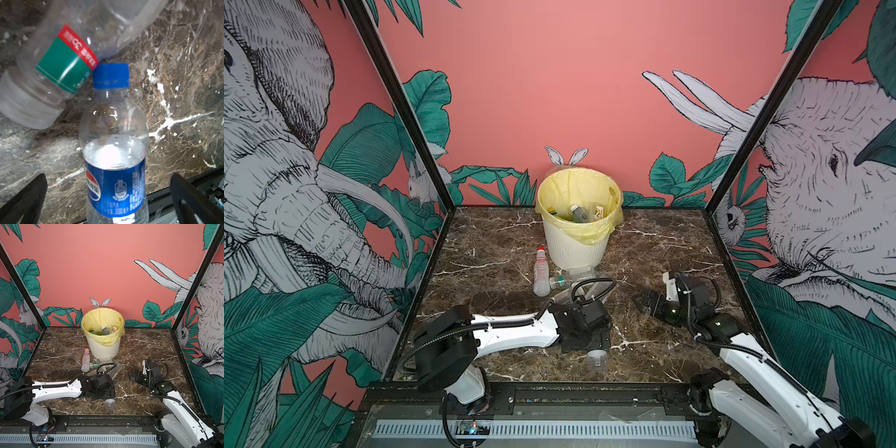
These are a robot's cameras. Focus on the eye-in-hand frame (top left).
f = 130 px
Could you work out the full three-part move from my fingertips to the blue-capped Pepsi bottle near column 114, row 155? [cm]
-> right by 0.5 centimetres; up by 1.9 centimetres; forward by 0.5 centimetres
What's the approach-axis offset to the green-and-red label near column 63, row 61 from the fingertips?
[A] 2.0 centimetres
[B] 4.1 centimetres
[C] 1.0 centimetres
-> [C]
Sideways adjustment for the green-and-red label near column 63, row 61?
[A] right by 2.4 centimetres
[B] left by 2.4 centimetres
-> [B]
